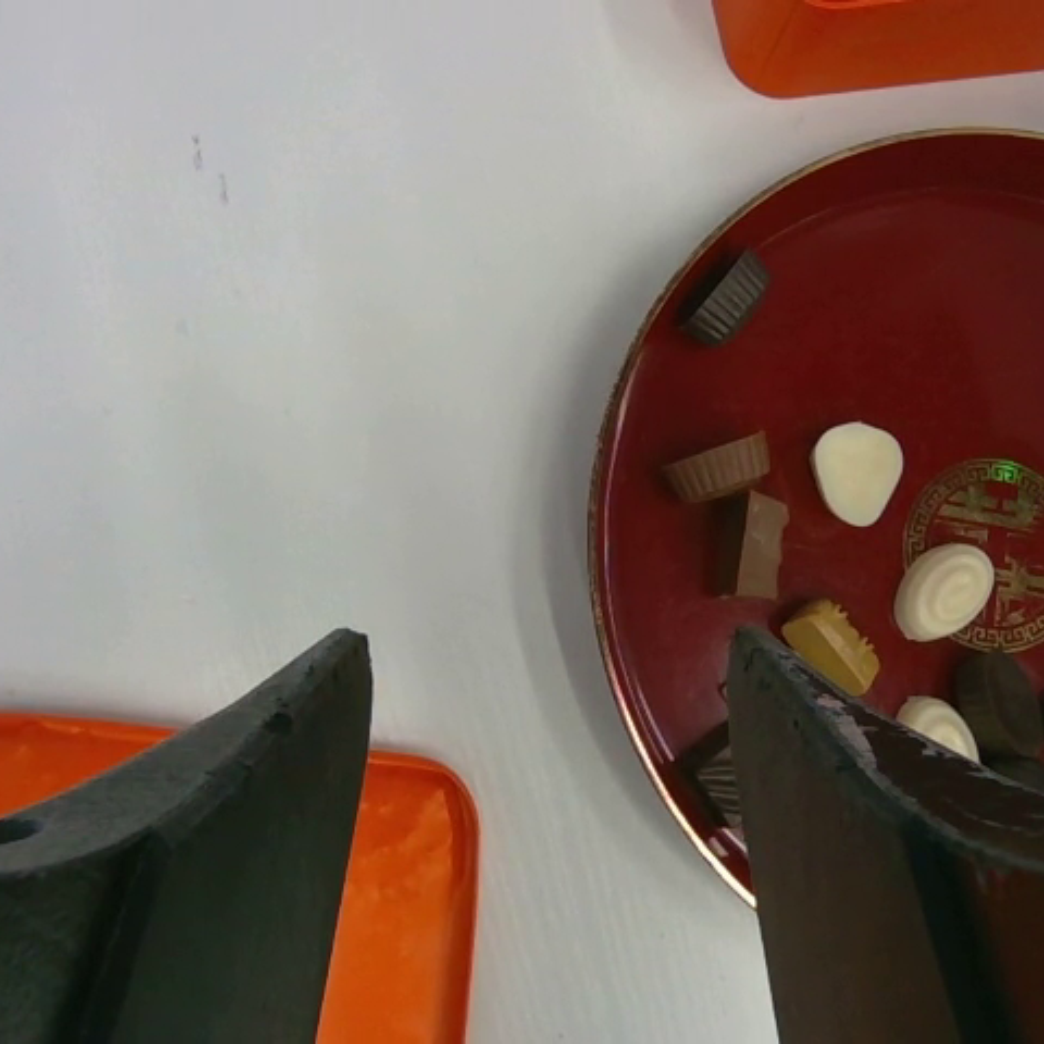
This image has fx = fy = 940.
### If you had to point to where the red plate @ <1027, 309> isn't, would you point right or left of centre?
Left.

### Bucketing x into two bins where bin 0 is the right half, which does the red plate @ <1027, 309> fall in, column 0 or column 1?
Column 0.

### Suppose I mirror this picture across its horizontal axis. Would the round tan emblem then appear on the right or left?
Right.

